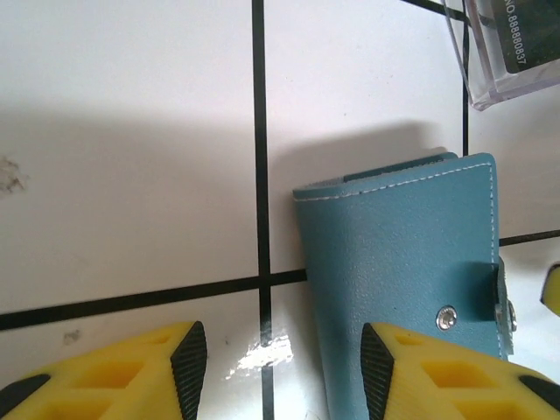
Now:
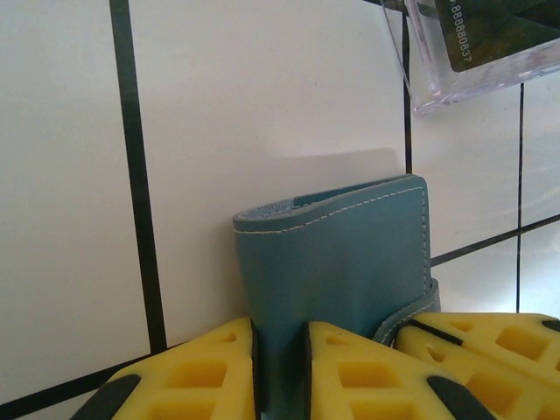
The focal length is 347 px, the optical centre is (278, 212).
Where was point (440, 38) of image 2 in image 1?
[497, 44]
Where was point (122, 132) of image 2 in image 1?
[253, 99]
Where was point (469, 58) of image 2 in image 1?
[523, 61]
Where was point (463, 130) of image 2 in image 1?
[515, 128]
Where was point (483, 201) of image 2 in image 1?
[533, 196]
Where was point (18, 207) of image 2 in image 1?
[185, 145]
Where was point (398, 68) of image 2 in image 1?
[459, 68]
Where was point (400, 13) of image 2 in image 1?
[462, 22]
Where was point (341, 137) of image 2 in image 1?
[410, 122]
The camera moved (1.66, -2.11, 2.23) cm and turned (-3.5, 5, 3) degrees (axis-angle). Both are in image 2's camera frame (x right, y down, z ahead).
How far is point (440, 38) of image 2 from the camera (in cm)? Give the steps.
Match in image 1: (497, 44)
Lens distortion: small
Without the rotation = (497, 44) rotated by (3.5, -5, -3) degrees = (454, 16)
Disparity in y = 16 - 38 = -22 px
Pixels from centre = 16 - 212 = -196 px
Depth = (focal length * move down - pixels from centre * move ahead) / disparity = (347 * (-2.11) - (-196) * 2.23) / (-22) = (-732.17 - (-437.08)) / (-22) = -295.09 / (-22) = 13.4 cm
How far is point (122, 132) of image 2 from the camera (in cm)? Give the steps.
Match in image 1: (253, 99)
Lens distortion: small
Without the rotation = (253, 99) rotated by (3.5, -5, -3) degrees = (215, 76)
Disparity in x = 215 - 122 = 93 px
Pixels from centre = 215 - 278 = -63 px
Depth = (focal length * move right - pixels from centre * move ahead) / disparity = (347 * 1.66 - (-63) * 2.23) / 93 = (576.02 - (-140.49)) / 93 = 716.51 / 93 = 7.7 cm
